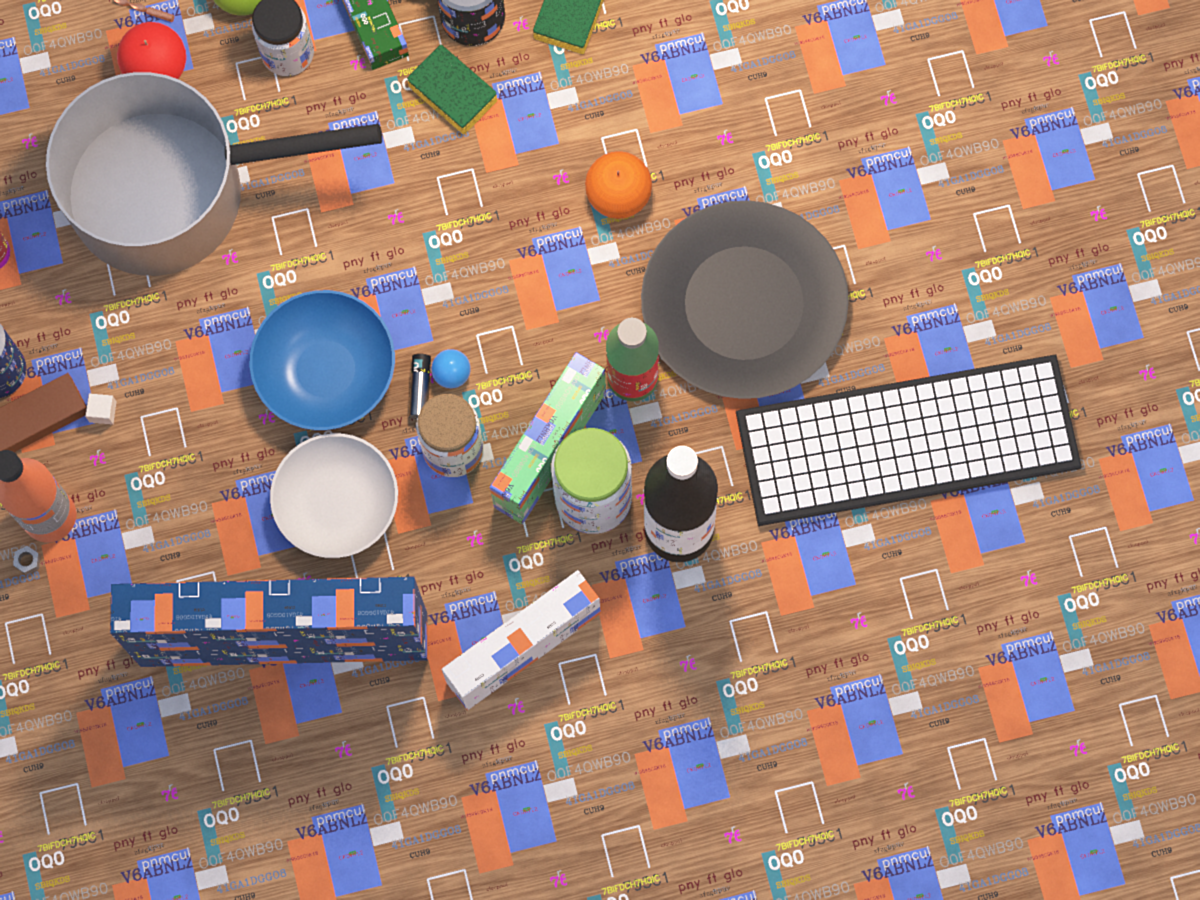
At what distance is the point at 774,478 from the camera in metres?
3.28

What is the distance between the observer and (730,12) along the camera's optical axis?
342.6 centimetres

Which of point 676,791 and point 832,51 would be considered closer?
point 676,791

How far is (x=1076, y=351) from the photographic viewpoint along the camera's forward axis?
3.32 metres

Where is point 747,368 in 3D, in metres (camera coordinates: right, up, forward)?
(0.162, 0.090, 3.313)

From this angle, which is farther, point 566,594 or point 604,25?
point 604,25

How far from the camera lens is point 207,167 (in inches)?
133.28

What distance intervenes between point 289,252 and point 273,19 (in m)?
0.26

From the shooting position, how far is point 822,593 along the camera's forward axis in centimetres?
325.8

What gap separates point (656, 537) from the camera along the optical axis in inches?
125.65

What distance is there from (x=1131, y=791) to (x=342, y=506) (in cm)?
90.1

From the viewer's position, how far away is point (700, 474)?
10.030 ft

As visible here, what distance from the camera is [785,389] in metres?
3.29

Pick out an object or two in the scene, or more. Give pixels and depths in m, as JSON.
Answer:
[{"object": "box", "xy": [522, 640], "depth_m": 3.164}, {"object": "bowl", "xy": [322, 360], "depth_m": 3.327}]

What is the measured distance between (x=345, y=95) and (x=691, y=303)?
0.46 meters

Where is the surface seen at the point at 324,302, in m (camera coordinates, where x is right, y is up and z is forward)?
(-0.303, 0.162, 3.319)

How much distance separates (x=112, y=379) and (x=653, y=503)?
65.6 cm
